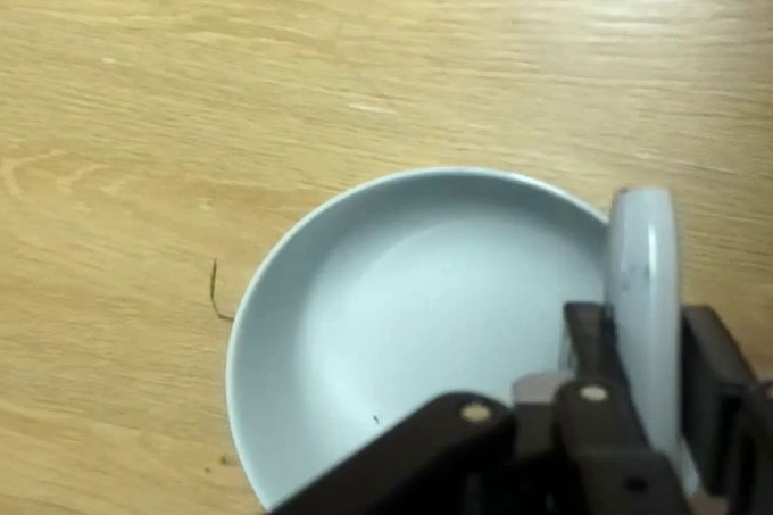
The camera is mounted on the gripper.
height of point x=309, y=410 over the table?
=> It's 2.2 cm up.
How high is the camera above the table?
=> It's 34.9 cm up.
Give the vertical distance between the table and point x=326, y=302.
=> Its height is 1.5 cm.
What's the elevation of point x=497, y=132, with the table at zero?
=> It's 0.0 cm up.
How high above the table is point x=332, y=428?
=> It's 1.5 cm up.
